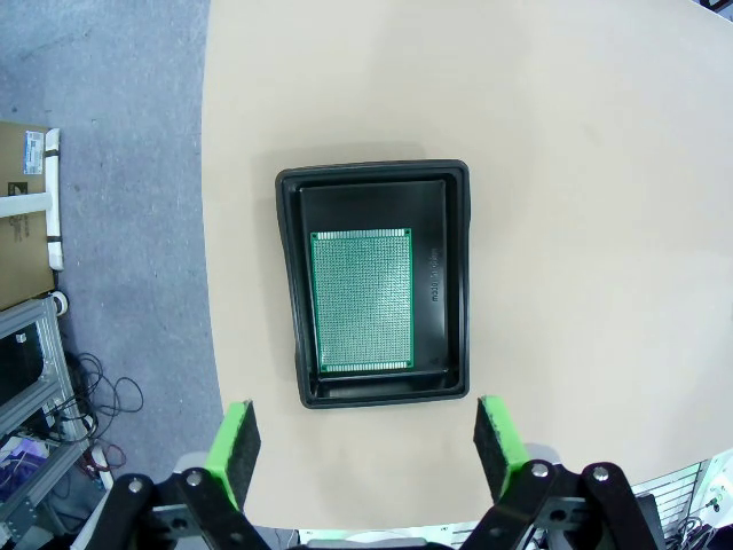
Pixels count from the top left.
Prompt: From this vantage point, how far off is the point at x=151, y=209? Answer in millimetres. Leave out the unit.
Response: 1143

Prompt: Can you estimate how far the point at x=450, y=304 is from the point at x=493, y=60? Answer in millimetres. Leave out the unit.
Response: 205

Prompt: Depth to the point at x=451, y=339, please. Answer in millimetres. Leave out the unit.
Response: 331

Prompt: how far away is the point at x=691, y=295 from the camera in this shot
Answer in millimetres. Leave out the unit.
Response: 350

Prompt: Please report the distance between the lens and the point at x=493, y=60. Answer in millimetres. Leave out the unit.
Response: 294

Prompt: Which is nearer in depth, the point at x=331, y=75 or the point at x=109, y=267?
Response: point at x=331, y=75

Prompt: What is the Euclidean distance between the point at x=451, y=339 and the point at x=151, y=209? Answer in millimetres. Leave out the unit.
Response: 1129

